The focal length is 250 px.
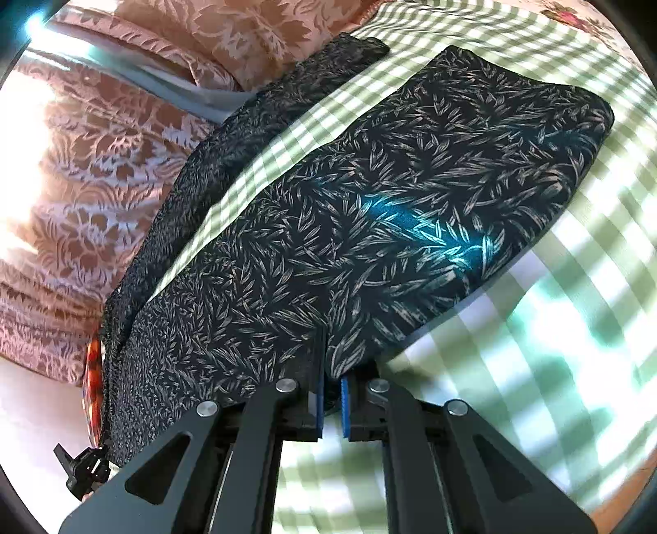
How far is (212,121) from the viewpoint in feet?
1.062

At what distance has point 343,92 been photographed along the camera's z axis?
0.200m

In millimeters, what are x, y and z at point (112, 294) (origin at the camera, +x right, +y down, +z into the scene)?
(-523, 45, 445)

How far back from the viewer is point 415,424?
0.060 m

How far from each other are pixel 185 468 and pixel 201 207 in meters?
0.286

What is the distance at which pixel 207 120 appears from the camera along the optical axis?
0.320 metres

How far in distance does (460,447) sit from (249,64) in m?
0.452

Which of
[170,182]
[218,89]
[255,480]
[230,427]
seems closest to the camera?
[255,480]

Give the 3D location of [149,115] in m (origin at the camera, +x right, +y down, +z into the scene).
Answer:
(-0.268, -0.240, 0.249)

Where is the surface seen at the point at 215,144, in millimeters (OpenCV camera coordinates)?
(-158, -184, 296)

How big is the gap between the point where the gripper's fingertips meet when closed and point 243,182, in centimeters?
19.5

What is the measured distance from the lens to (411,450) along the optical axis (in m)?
0.051

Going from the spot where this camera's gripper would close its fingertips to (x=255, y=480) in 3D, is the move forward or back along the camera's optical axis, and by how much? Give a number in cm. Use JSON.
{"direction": "back", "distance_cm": 8.7}

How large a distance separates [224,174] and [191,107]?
0.542ft

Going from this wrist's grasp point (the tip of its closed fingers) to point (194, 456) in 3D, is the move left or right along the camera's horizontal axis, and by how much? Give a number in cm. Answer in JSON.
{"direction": "left", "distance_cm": 3.6}

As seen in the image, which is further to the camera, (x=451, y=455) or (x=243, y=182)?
(x=243, y=182)

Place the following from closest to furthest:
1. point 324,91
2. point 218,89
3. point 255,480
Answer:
point 255,480, point 324,91, point 218,89

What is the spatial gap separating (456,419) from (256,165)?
0.264m

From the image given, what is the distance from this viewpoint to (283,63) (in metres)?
0.283

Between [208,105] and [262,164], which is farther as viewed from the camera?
[208,105]

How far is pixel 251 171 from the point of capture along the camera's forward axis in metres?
0.240

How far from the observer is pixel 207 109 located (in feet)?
0.971

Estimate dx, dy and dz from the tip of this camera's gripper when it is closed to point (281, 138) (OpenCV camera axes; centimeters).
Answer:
(-4.9, -17.8, 10.1)

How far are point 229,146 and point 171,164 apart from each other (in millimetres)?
242

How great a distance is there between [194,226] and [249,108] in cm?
18.7

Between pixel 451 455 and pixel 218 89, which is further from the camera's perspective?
pixel 218 89

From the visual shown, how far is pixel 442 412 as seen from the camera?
67mm
